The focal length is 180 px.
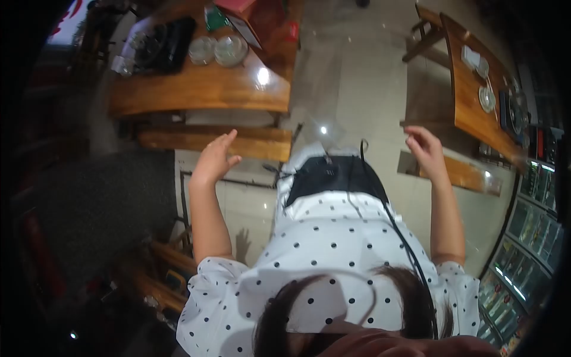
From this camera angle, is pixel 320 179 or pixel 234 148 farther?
pixel 234 148

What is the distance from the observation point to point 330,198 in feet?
1.134

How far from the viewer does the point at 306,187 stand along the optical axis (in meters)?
0.385

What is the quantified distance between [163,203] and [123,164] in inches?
23.62

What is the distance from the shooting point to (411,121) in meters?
1.179

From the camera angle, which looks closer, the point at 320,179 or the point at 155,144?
the point at 320,179

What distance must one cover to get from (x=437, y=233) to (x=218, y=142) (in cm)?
53.7

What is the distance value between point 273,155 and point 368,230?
797mm

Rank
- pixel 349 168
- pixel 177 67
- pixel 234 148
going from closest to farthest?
pixel 349 168
pixel 177 67
pixel 234 148

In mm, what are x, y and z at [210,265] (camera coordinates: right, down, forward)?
(-148, 156, 293)

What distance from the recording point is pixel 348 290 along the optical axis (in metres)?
0.164

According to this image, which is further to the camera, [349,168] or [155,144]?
[155,144]

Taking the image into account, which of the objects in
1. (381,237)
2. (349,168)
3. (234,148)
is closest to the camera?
(381,237)

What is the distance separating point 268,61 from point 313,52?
35.03 inches

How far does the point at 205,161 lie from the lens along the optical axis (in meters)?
0.352

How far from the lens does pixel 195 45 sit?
0.523 metres

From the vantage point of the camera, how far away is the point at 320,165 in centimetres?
39.7

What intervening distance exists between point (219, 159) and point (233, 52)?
0.467 m

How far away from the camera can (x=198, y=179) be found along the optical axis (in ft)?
1.113

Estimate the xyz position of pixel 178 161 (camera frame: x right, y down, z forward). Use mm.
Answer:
(-1068, -202, 1522)

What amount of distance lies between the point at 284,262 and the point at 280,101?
54.6 cm

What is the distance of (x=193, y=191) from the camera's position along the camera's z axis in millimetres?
337

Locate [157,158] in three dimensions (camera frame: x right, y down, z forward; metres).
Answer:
(-1.107, -0.195, 1.236)
